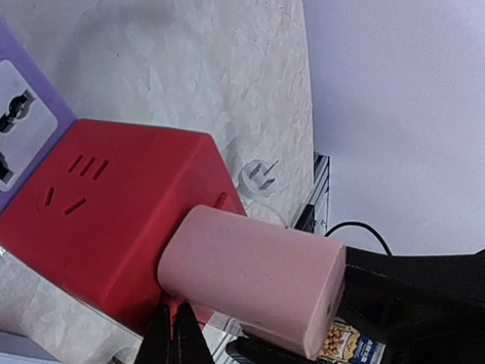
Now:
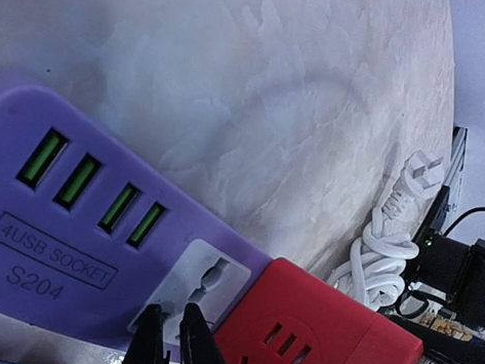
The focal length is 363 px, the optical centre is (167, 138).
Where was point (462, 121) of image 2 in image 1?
[324, 149]
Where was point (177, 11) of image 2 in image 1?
[99, 84]
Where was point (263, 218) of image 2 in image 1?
hidden
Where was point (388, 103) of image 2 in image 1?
[246, 139]
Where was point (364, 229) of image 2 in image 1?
hidden
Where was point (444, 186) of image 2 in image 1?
[309, 204]
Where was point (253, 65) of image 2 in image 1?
[144, 117]
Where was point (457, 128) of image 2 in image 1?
[320, 156]
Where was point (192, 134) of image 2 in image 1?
hidden
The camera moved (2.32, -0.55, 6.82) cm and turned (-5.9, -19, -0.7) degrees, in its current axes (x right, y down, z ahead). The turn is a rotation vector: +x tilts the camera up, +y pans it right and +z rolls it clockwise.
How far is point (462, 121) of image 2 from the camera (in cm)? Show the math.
Match in image 1: (324, 149)
Lens distortion: too large to triangulate
Depth ≈ 42.5 cm
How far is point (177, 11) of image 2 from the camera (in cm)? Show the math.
Match in image 1: (99, 84)
Lens distortion: small
Without the rotation = (99, 84) rotated by (5.9, 19, 0.7) degrees = (221, 45)
Shift in x = 221 - 177 = 44 px
Pixels from centre = 221 - 167 = 54 px
Depth = (focal length × move right - pixels from centre × move ahead) / shift = (363 × 2.32 - 54 × 6.82) / 44 = (842.16 - 368.28) / 44 = 473.88 / 44 = 10.8 cm
